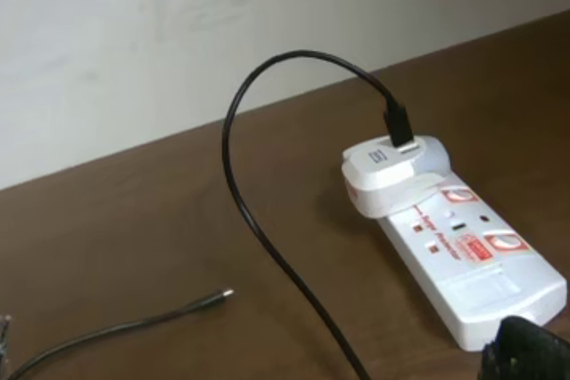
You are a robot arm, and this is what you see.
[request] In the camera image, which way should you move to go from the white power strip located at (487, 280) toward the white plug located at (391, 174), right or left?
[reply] Left
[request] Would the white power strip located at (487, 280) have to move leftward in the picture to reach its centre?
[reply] Yes
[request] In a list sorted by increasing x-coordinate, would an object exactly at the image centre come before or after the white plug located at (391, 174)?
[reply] Before
